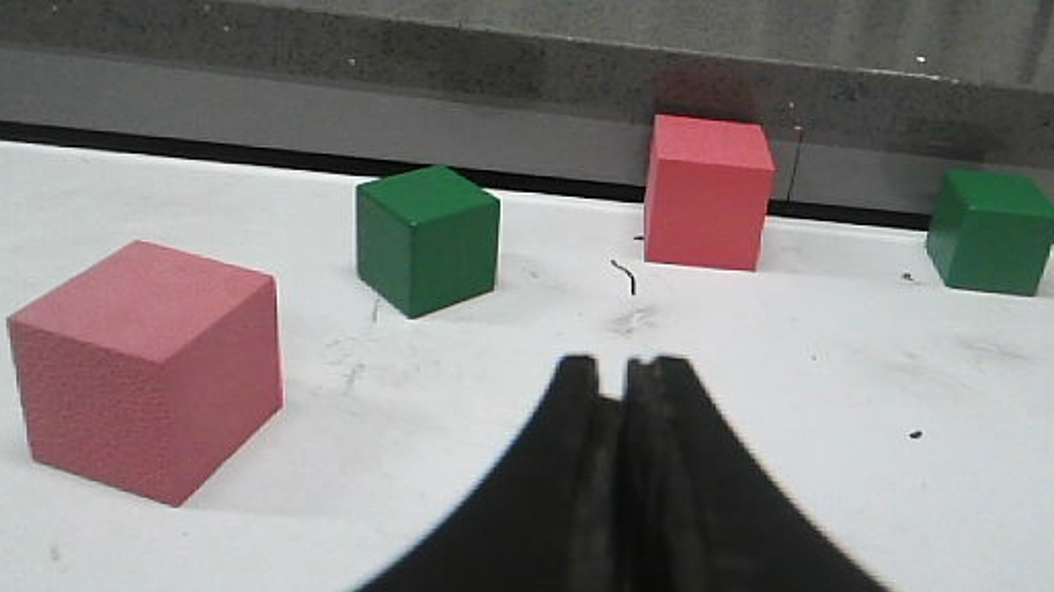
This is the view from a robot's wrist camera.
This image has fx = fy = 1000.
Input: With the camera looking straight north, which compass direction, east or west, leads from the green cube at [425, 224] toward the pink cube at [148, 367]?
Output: west
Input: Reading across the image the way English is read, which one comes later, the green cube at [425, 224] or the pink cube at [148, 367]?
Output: the green cube
